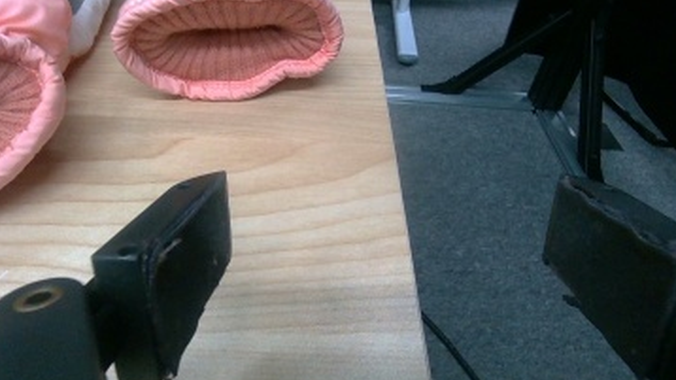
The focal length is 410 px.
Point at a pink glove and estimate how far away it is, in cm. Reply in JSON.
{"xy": [229, 25], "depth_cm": 18.0}
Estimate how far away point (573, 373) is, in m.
0.715
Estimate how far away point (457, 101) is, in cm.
125.5
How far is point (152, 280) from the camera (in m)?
0.063
